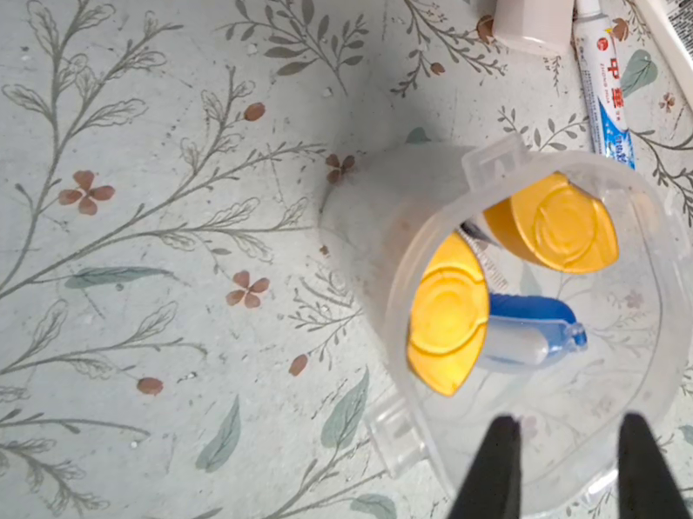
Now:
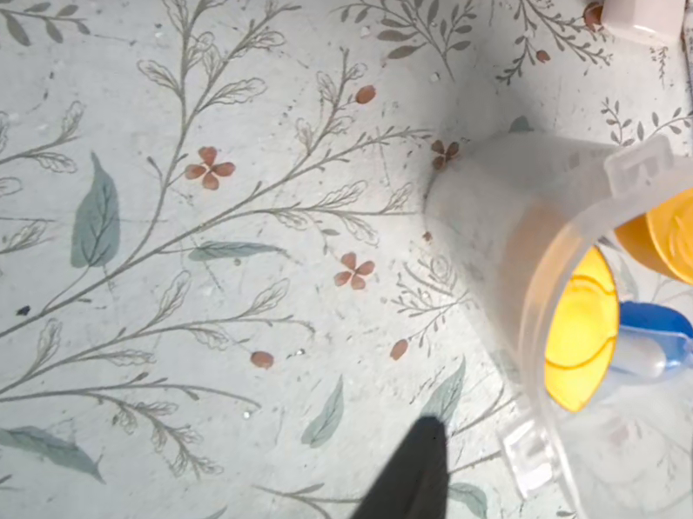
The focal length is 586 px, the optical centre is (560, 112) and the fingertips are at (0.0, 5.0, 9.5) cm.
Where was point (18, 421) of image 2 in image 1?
out of view
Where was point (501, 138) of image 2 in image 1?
[397, 149]
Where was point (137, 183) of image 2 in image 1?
[4, 212]
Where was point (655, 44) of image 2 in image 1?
[547, 54]
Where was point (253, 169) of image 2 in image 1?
[135, 191]
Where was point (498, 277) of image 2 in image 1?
[376, 279]
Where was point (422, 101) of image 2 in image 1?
[314, 116]
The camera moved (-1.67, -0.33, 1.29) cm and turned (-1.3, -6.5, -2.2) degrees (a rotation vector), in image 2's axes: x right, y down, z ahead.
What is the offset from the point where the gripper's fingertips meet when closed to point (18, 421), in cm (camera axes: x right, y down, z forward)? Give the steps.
Match in image 1: out of view, so can't triangulate
Depth ≈ 18.7 cm
Right of the camera ≈ -17.4 cm
Down from the camera ≈ 9.3 cm
From the fingertips = (right, down, depth) - fingertips = (-17.4, 9.3, 18.7) - (0.0, 5.0, 9.5) = (-17.4, 4.3, 9.2) cm
Between the fingers? no
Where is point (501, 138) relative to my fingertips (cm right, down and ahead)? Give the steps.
Match in image 1: (397, 149)
Lens distortion: small
Without the rotation = (397, 149) rotated by (1.3, 6.5, 2.2) degrees = (466, 130)
Shift in x = 466 - 501 = -35 px
Pixels from centre = 466 - 560 = -94 px
Depth = (focal length · move right - pixels from centre · move ahead) / shift = (586 · (-1.67) - (-94) · 1.29) / (-35) = (-978.62 - (-121.26)) / (-35) = -857.36 / (-35) = 24.5 cm
Right of the camera = (x - centre x) · depth / focal length = (501 - 560) · 24.5 / 586 = -2.5 cm
Down from the camera = (y - centre y) · depth / focal length = (138 - 112) · 24.5 / 586 = 1.1 cm
From the fingertips = (right, down, depth) - fingertips = (-2.5, 1.1, 24.5) - (0.0, 5.0, 9.5) = (-2.5, -3.9, 15.0) cm
Between the fingers? no
